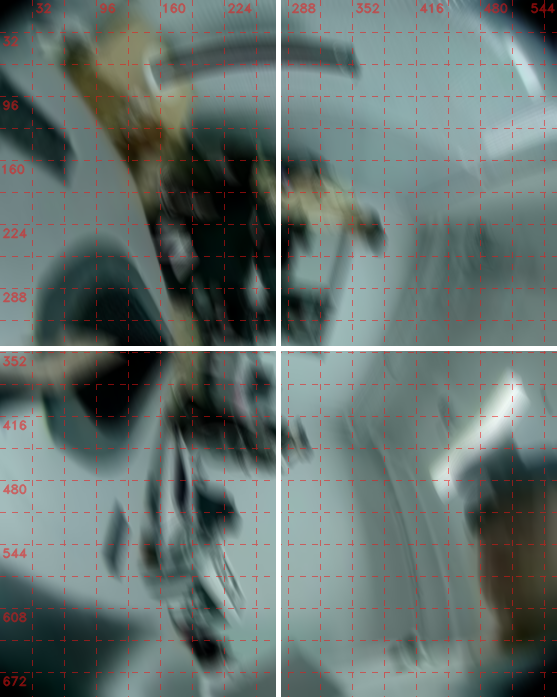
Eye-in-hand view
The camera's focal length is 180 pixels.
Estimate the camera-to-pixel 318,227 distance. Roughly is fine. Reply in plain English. Its depth is about 2.3 m.
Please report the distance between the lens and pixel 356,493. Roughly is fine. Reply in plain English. It's 2.2 m away.
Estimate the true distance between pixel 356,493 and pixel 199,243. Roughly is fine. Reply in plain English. 3.3 m
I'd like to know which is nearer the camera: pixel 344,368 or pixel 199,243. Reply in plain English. Pixel 199,243 is closer to the camera.
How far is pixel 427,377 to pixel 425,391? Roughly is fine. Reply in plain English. Close to 0.2 m.
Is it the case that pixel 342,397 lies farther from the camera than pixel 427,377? yes
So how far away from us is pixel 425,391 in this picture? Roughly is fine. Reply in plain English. 2.4 m, roughly.
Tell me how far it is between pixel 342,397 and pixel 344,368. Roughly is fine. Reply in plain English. Around 0.6 m, point to point.
